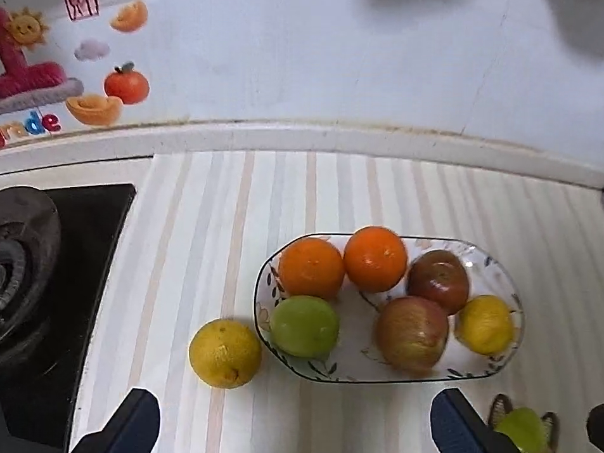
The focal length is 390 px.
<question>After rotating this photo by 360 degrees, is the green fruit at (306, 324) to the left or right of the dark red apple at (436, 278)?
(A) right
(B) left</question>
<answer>B</answer>
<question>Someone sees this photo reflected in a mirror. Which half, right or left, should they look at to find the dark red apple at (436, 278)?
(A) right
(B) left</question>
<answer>B</answer>
